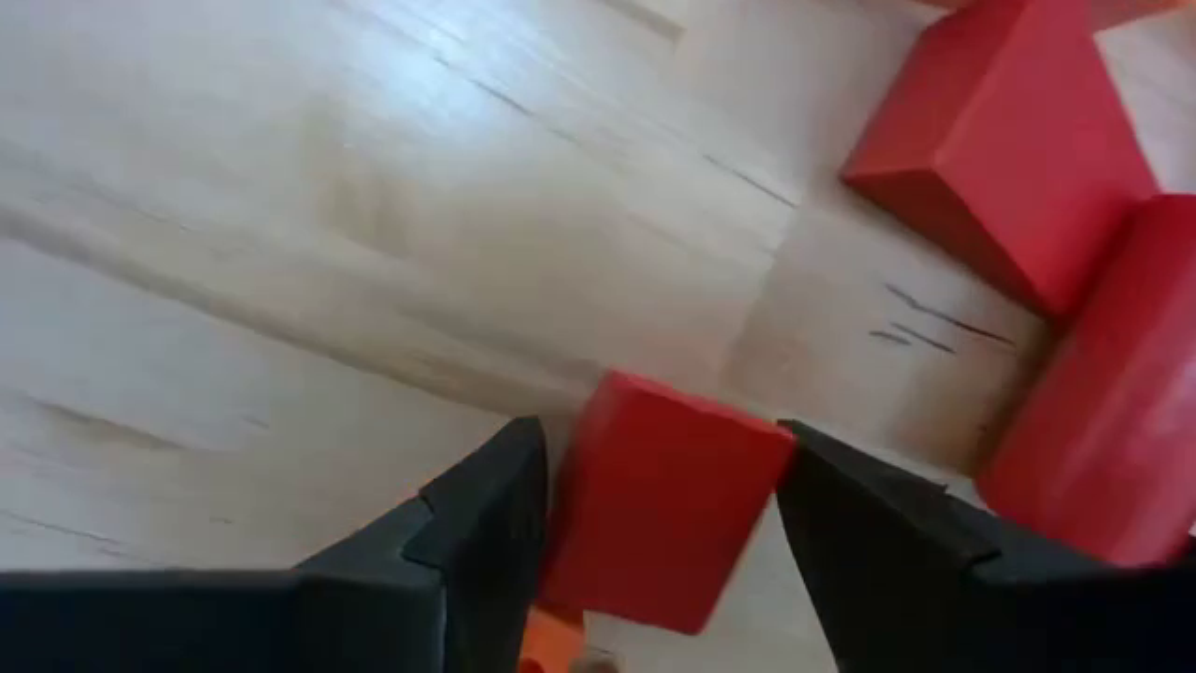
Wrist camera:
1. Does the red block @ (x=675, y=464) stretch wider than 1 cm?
yes
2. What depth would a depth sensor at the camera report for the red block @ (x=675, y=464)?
Around 8.9 cm.
